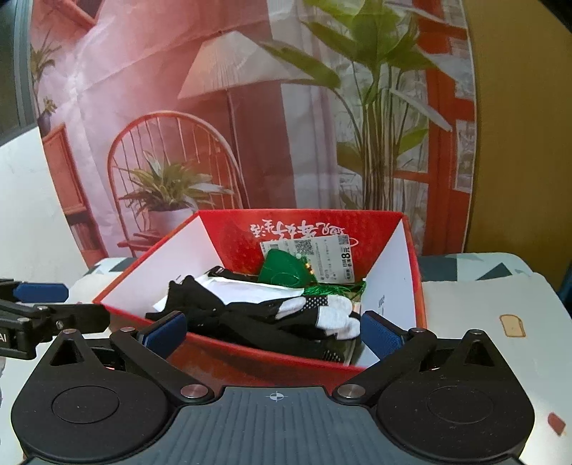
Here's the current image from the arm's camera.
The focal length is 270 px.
range to point 192,59: 43.2 cm
point 263,356 camera distance: 15.9 cm
more distant of point 252,51 / point 250,382: point 252,51
point 246,109 depth from viewpoint: 47.6 cm
point 104,362 vs point 299,360 closest: point 104,362
point-to-point distance point 299,360–point 104,362: 11.1 cm
